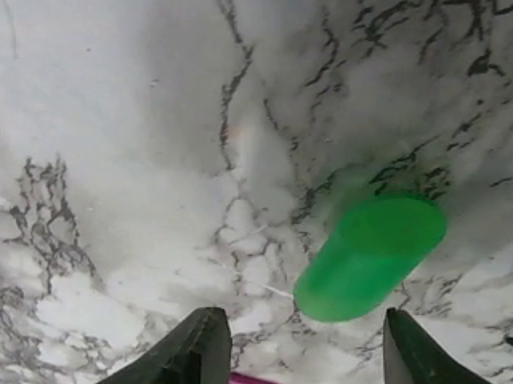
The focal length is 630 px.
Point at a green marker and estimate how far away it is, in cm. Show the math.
Pixel: (385, 234)
Edge pixels: (336, 227), (397, 286)
Apparent size = sqrt((397 - 336)^2 + (286 - 227)^2) = 85 px
Real size: about 1.8 cm
Distance from the camera = focal length * real size / apparent size = 630 * 1.8 / 85 = 13.3 cm
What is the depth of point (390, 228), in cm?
12.8
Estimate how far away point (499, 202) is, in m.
0.131
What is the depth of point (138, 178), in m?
0.154
